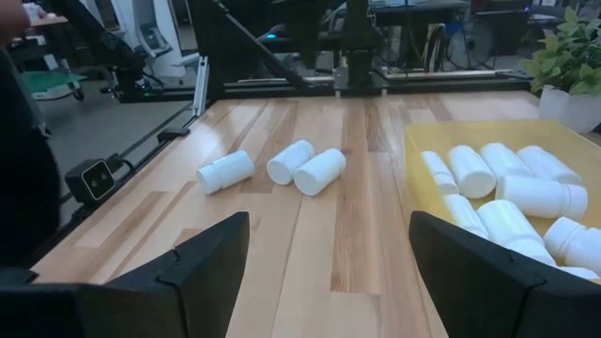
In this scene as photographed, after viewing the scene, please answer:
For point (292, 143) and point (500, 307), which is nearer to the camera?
point (500, 307)

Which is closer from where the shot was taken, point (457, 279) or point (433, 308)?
point (457, 279)

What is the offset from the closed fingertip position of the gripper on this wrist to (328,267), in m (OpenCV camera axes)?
(0.015, 0.074, 0.184)

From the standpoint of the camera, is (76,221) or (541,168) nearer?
(541,168)

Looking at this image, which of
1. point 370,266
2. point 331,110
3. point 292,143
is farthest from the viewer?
point 331,110

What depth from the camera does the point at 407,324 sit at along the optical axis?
240 millimetres

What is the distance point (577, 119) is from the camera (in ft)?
1.56

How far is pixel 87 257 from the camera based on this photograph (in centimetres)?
32.6

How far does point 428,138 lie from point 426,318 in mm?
235

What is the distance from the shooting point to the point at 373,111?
0.63 meters

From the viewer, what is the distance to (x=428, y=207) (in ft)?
1.04

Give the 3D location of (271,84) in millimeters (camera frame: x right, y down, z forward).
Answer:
(-76, -222, 782)

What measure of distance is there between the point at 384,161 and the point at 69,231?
0.42m

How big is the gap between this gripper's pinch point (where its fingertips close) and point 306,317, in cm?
17.5

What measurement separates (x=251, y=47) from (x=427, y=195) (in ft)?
1.91

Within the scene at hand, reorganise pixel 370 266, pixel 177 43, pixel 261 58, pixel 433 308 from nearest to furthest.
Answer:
pixel 433 308
pixel 370 266
pixel 261 58
pixel 177 43

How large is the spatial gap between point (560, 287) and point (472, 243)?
0.02 meters

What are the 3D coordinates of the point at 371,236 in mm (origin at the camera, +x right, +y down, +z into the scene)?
(74, 70, 325)

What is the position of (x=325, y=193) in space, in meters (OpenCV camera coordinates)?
(0.031, 0.030, 0.396)

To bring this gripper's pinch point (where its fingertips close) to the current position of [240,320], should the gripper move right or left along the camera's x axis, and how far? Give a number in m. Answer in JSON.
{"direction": "left", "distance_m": 0.061}

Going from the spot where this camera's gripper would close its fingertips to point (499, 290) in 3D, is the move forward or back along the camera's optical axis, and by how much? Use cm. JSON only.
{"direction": "back", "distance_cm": 4.6}

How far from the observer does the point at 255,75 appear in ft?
2.67

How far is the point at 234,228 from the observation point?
9.0cm

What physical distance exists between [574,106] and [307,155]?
42.1cm

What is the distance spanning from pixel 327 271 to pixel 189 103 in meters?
0.69

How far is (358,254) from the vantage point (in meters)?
0.30

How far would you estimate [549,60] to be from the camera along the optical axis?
0.46 metres
